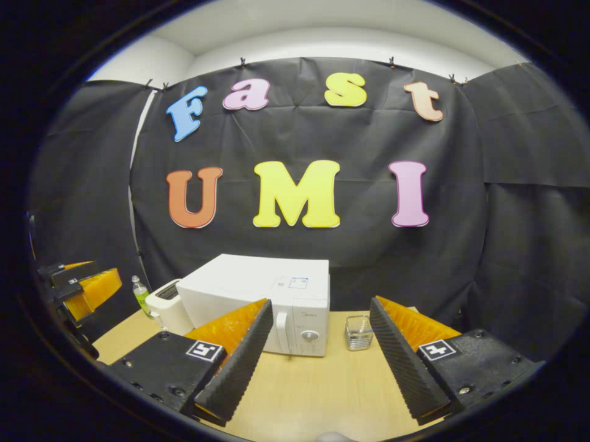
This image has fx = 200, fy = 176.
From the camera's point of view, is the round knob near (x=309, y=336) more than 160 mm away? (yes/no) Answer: yes
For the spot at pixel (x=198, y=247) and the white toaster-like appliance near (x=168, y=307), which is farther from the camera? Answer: spot at pixel (x=198, y=247)
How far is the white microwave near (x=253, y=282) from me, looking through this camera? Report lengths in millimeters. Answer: 493
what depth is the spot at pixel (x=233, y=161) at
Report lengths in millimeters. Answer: 719
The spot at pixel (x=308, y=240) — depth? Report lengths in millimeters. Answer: 752
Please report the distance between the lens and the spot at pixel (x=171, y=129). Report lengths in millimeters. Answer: 727
